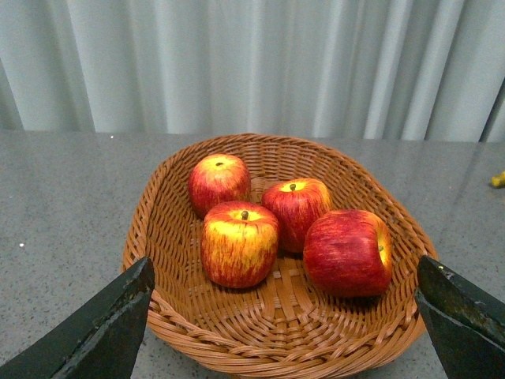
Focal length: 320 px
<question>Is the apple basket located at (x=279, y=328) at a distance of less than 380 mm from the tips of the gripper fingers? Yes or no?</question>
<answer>Yes</answer>
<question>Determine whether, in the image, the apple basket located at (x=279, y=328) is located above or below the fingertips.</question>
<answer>Below</answer>
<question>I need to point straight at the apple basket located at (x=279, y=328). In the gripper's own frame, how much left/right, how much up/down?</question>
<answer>Right by 12 mm; down by 141 mm</answer>
